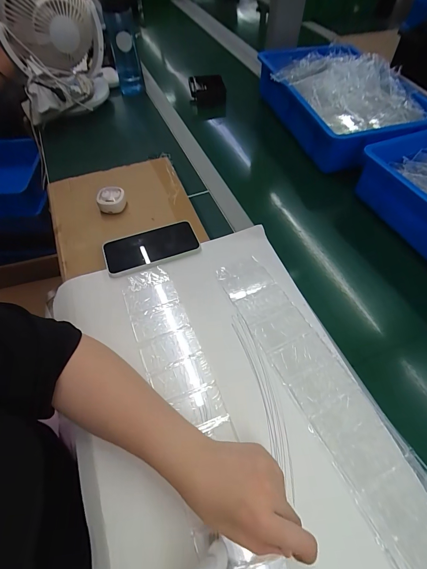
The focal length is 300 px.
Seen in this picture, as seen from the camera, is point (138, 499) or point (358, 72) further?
point (358, 72)

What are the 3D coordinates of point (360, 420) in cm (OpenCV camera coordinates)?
(18.2, 16.8, 37.2)

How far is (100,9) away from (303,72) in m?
1.135

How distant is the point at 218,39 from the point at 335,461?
1.837m

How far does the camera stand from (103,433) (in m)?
0.323

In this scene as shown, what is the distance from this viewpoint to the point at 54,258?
1035mm

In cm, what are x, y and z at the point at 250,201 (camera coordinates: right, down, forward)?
(20.1, -44.6, 162.8)

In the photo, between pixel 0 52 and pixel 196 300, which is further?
pixel 0 52

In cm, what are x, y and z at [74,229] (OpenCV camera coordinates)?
(-26.6, -10.6, 57.8)

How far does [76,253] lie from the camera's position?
1.783 ft

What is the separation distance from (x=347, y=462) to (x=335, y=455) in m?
0.014

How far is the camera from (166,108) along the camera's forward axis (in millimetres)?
1020

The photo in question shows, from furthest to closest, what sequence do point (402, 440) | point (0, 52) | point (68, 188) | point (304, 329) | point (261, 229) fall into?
point (0, 52) → point (68, 188) → point (261, 229) → point (304, 329) → point (402, 440)

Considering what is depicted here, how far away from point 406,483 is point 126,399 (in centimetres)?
32.2

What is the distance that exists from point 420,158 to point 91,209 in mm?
666

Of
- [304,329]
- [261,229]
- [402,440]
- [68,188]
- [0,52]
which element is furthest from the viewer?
[0,52]

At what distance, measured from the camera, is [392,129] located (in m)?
0.612

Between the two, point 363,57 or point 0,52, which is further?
point 0,52

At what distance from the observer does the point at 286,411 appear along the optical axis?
1.246ft

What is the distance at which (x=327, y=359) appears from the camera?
41.4 cm

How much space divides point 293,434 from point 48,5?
1.134m

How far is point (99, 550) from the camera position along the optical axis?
1.039 ft

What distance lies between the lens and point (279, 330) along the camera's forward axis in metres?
0.439
